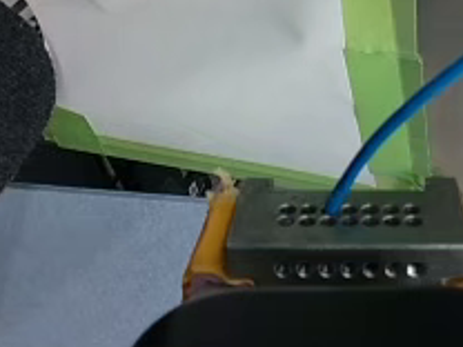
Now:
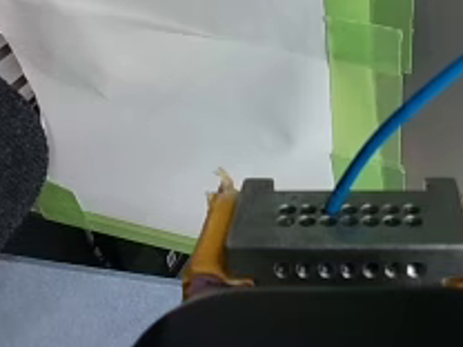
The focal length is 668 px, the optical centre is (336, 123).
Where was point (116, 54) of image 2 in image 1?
out of view
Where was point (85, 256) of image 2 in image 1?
[102, 178]
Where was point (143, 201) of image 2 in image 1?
[155, 119]
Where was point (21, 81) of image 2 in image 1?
[20, 3]
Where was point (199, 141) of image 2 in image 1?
[206, 48]
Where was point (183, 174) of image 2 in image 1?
[193, 87]
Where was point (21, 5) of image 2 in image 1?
out of view
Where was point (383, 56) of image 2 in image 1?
out of view
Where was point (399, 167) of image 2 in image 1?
[417, 58]
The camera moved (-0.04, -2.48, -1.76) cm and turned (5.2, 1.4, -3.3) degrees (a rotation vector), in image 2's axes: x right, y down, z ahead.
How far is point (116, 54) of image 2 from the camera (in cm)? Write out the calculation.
Match in image 1: out of view, so can't triangulate
Estimated depth ~ 42.0 cm
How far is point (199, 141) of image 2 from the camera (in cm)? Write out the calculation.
Match in image 1: (206, 48)
Lens distortion: small
Without the rotation = (206, 48) rotated by (-5.2, -1.4, 3.3) degrees = (193, 101)
Shift in y = 101 - 141 = -40 px
Pixels from centre = 101 - 123 = -22 px
Depth = (focal length * move down - pixels from centre * move ahead) / shift = (668 * (-2.48) - (-22) * (-1.76)) / (-40) = (-1656.64 - 38.72) / (-40) = -1695.36 / (-40) = 42.4 cm
